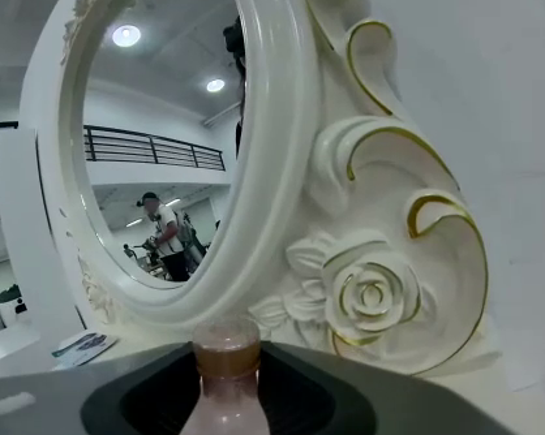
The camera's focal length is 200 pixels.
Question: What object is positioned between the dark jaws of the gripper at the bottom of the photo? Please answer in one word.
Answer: Bottle

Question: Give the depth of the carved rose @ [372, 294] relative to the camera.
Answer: 0.113 m

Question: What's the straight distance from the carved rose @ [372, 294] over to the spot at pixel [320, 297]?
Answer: 0.038 m

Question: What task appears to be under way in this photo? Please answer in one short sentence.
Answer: The gripper appears to be handling a small pinkish bottle in front of an ornate mirror.

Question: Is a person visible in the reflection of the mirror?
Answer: Yes, one is visible.

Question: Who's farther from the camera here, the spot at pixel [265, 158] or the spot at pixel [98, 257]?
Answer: The spot at pixel [98, 257]

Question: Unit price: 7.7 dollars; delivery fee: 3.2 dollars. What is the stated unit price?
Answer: 7.7 dollars

